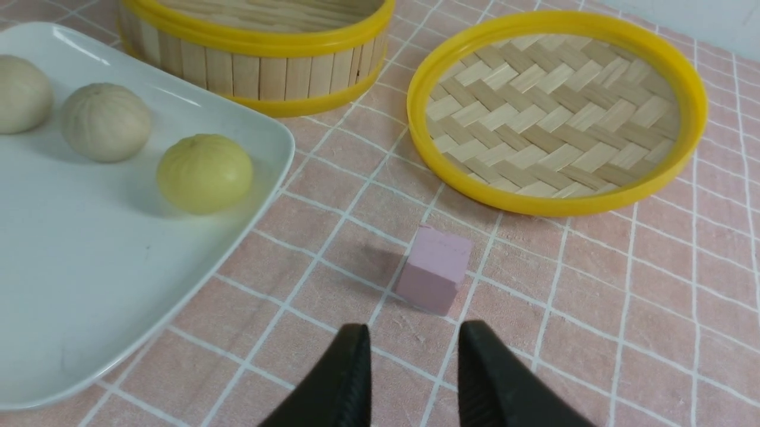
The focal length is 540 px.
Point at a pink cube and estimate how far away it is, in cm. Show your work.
Location: (434, 271)
Opposite edges: (420, 307), (448, 234)
Span in pixels = √((448 − 420)² + (307 − 234)²) = 78 px
Physical span ≈ 4.8 cm
Depth = focal length × physical span ÷ span in pixels = 540 × 4.8 ÷ 78 = 33.2 cm
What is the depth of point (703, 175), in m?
0.477
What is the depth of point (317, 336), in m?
0.301
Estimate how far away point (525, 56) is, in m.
0.475
